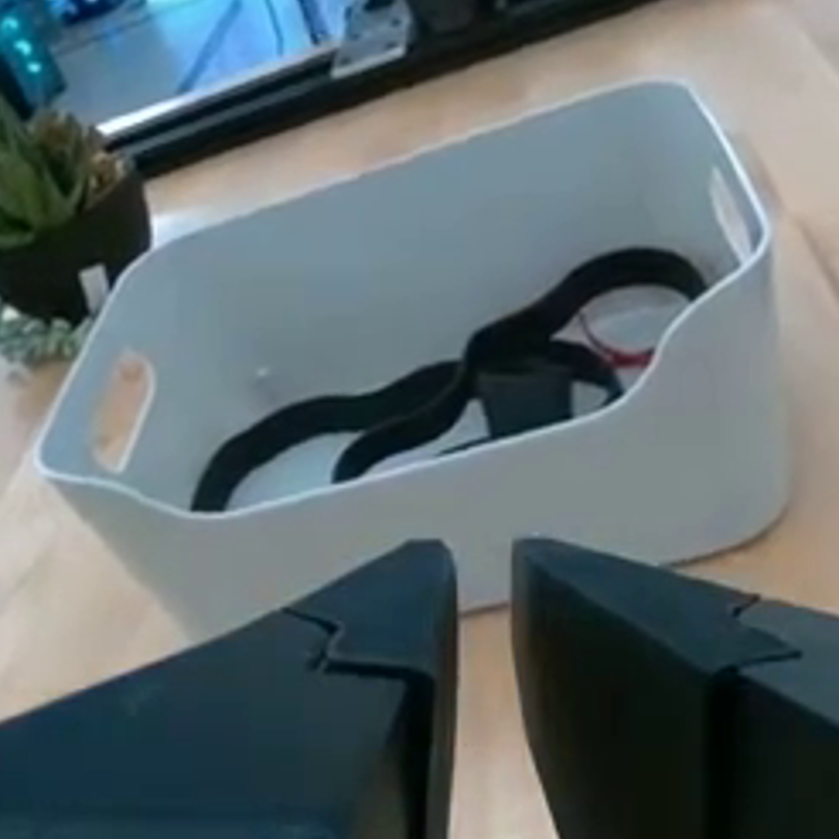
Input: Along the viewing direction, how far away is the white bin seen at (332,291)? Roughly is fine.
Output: ~39 centimetres
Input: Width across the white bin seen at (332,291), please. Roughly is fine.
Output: ~18 centimetres
